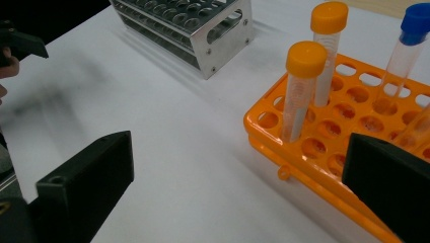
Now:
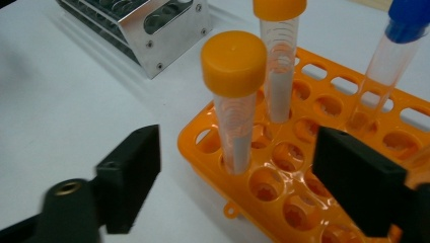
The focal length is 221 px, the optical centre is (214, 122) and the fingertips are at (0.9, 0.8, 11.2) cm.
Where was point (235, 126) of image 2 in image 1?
[300, 100]
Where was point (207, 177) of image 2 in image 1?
[266, 147]
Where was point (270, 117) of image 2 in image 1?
[313, 103]
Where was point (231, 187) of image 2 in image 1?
[286, 153]
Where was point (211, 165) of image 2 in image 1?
[271, 136]
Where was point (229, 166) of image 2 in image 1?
[286, 136]
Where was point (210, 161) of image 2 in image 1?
[270, 133]
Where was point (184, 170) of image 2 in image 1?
[241, 146]
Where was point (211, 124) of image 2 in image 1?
[267, 108]
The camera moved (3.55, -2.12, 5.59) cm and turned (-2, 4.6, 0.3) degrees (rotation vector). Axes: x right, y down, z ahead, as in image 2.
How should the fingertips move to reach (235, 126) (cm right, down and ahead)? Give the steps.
In image 1: (300, 100)
Lens distortion: small
Corrected for the turn = (300, 100) rotated by (2, -4.6, -0.3) degrees = (280, 92)
Disparity in x = 280 − 235 = 45 px
Pixels from centre = 280 − 214 = 66 px
Depth = (focal length × move right − pixels from centre × move ahead) ÷ disparity = (221 × 3.55 − 66 × 5.59) ÷ 45 = (784.55 − 368.94) ÷ 45 = 415.61 ÷ 45 = 9.2 cm
Right of the camera = (x − centre x) × depth ÷ focal length = (235 − 214) × 9.2 ÷ 221 = 0.9 cm
Down from the camera = (y − centre y) × depth ÷ focal length = (126 − 122) × 9.2 ÷ 221 = 0.2 cm
Offset = (right, down, depth) − fingertips = (0.9, 0.2, 9.2) − (0.9, 0.8, 11.2) = (0.0, -0.6, -2.0) cm
Between the fingers? maybe
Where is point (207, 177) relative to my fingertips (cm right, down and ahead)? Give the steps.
In image 1: (266, 147)
Lens distortion: small
Corrected for the turn = (266, 147) rotated by (2, -4.6, -0.3) degrees = (248, 139)
Disparity in x = 248 − 207 = 41 px
Pixels from centre = 248 − 214 = 34 px
Depth = (focal length × move right − pixels from centre × move ahead) ÷ disparity = (221 × 3.55 − 34 × 5.59) ÷ 41 = (784.55 − 190.06) ÷ 41 = 594.49 ÷ 41 = 14.5 cm
Right of the camera = (x − centre x) × depth ÷ focal length = (207 − 214) × 14.5 ÷ 221 = -0.5 cm
Down from the camera = (y − centre y) × depth ÷ focal length = (177 − 122) × 14.5 ÷ 221 = 3.6 cm
Offset = (right, down, depth) − fingertips = (-0.5, 3.6, 14.5) − (0.9, 0.8, 11.2) = (-1.4, 2.8, 3.3) cm
Between the fingers? no
